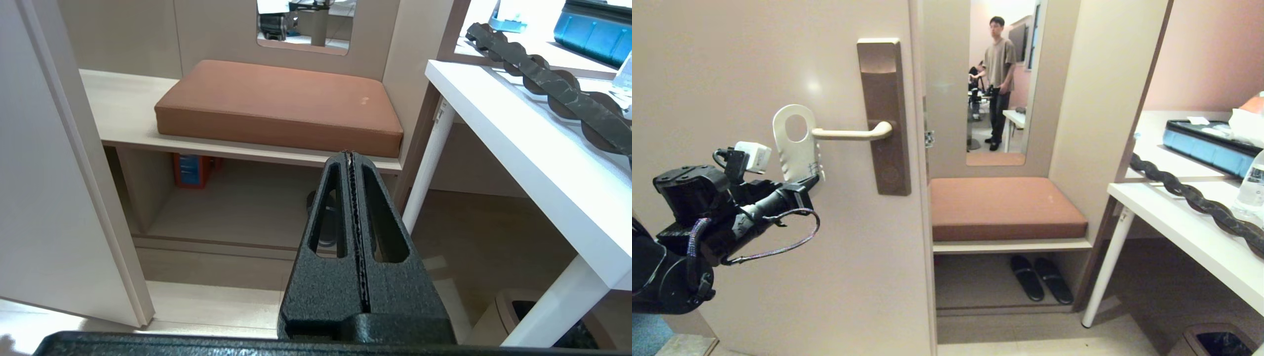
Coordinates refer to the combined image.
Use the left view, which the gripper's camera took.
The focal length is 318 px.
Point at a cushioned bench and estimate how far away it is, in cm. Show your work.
Pixel: (278, 105)
Edge pixels: (165, 94), (397, 118)
Size in the image = √((397 - 165)² + (118 - 94)²) = 233 px
Physical size ≈ 66.8 cm
Depth = focal length × physical size / size in the image = 318 × 66.8 / 233 = 91.2 cm
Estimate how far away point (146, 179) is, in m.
1.048
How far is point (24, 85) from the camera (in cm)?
48.1
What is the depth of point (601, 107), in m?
0.381
